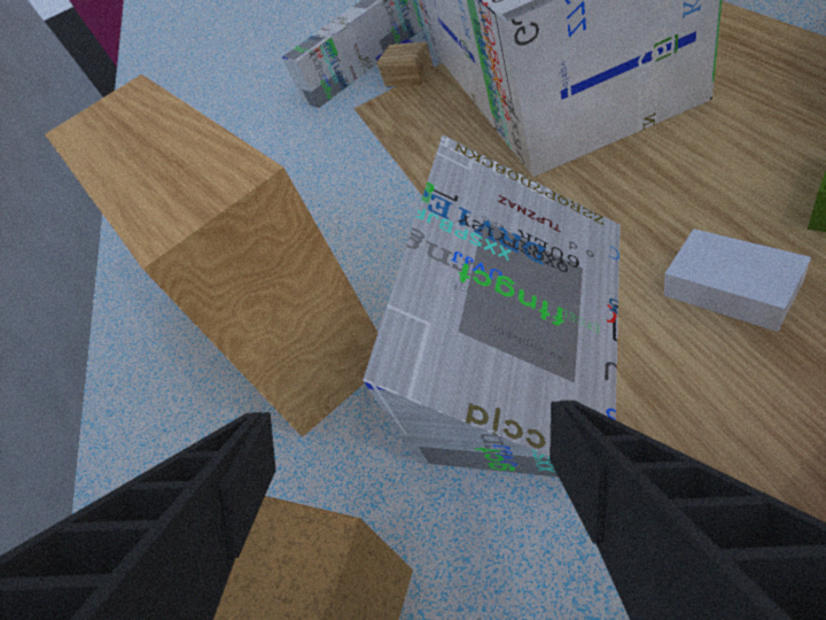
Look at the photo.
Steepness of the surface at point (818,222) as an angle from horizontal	90°
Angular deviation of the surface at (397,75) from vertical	0°
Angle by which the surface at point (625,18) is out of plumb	0°
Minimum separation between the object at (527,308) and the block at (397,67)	19 centimeters
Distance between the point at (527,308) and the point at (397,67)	29 centimeters
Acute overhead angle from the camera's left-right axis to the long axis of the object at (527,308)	76°
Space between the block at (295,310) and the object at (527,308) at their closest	3 centimeters
